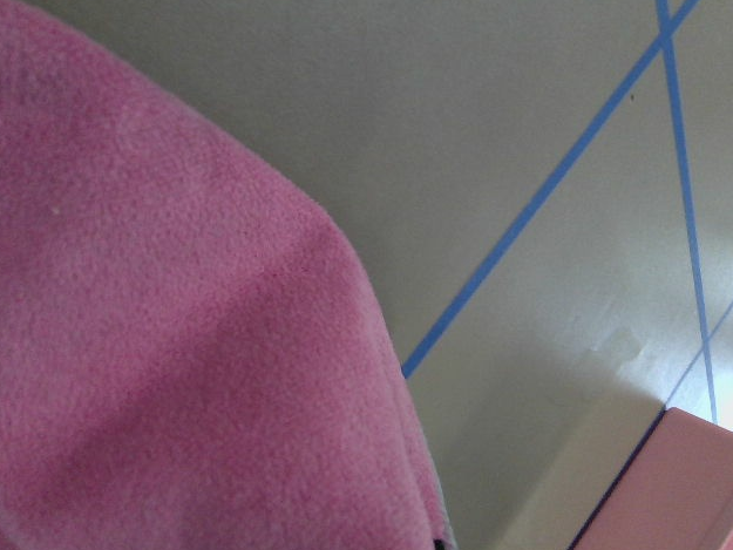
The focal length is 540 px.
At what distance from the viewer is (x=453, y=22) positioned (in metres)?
0.208

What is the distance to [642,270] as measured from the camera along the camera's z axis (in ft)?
1.317

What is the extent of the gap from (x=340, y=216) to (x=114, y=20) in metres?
0.098

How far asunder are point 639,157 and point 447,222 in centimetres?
16.9

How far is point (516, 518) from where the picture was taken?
0.423 m

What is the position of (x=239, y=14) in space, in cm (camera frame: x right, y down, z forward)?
(-3.7, -7.6, 15.8)

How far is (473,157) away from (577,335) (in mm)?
189

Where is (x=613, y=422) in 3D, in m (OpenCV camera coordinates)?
(0.221, 0.132, 0.484)

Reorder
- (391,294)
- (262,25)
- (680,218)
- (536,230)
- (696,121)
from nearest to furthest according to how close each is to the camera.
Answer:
(262,25) → (391,294) → (536,230) → (696,121) → (680,218)

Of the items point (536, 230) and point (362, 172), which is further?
point (536, 230)

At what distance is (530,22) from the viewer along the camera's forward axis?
234mm

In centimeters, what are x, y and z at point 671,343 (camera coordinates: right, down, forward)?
(28.4, 6.3, 50.3)

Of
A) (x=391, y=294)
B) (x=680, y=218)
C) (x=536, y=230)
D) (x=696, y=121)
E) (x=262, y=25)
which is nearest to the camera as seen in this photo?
(x=262, y=25)

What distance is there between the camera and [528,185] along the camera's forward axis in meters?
0.276

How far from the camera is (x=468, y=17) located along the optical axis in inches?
8.33

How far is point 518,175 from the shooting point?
0.878 ft

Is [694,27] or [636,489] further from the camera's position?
[636,489]

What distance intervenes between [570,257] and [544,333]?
0.051 meters

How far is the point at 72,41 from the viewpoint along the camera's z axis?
0.134 m

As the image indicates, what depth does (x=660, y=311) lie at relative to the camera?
0.456 meters

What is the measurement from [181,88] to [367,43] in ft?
0.224

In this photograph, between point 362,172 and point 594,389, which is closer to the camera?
point 362,172

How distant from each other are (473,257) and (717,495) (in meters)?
0.418
